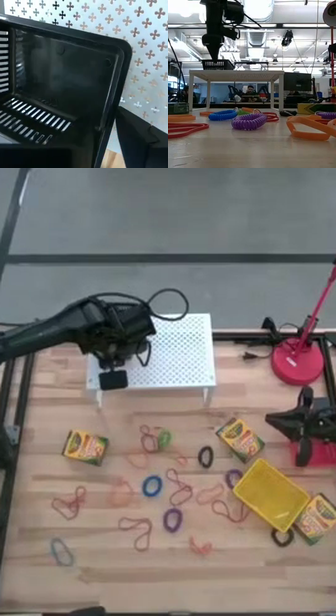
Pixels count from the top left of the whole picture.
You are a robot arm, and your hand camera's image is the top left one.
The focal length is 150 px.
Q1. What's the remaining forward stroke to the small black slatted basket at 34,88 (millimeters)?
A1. 68 millimeters more.

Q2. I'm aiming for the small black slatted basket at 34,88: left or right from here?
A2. For the small black slatted basket at 34,88, it's left.

